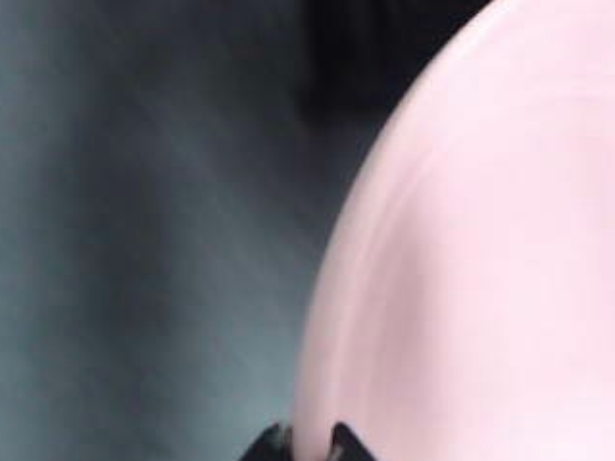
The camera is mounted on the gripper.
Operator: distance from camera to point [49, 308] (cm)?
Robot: 31.8 cm, roughly.
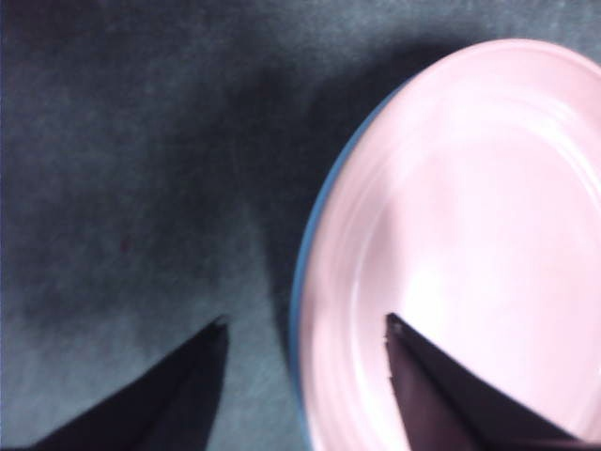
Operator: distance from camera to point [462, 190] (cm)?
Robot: 17.6 cm, roughly.
